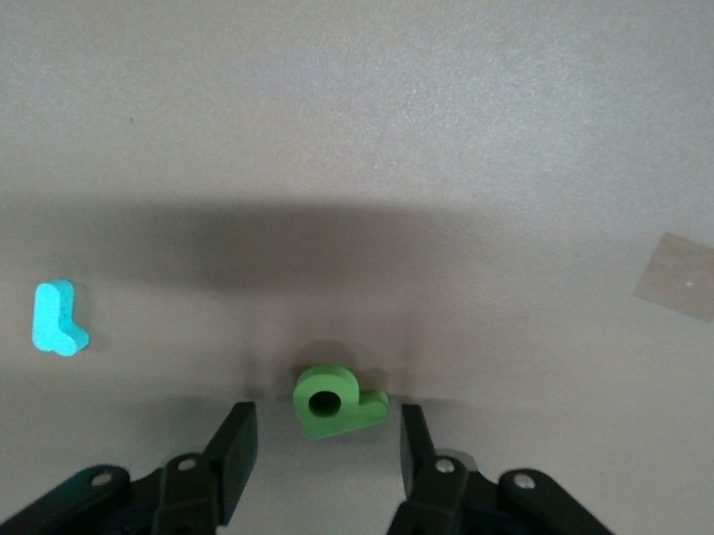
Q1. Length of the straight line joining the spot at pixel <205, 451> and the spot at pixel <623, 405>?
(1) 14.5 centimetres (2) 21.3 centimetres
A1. (1) 14.5 centimetres

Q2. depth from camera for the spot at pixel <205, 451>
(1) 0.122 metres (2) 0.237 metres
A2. (1) 0.122 metres

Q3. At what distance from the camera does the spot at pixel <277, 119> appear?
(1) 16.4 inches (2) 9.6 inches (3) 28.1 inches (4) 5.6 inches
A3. (4) 5.6 inches

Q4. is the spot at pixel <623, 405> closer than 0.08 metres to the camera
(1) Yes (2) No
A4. (2) No

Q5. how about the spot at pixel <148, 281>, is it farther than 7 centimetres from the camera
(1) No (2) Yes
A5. (2) Yes

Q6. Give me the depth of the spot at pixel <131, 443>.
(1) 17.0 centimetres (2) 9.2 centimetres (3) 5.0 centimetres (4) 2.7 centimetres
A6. (1) 17.0 centimetres

